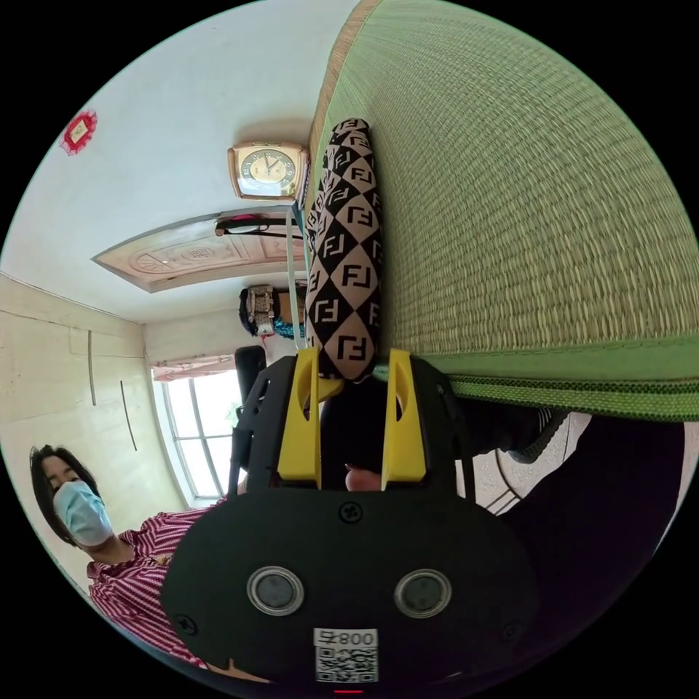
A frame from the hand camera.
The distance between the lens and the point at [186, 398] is 281.6 cm.
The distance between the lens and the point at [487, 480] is 65.1 cm.
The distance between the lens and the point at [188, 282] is 175.3 cm.
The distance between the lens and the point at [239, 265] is 189.6 cm.
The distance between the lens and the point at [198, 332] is 266.2 cm.
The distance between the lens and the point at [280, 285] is 244.5 cm.
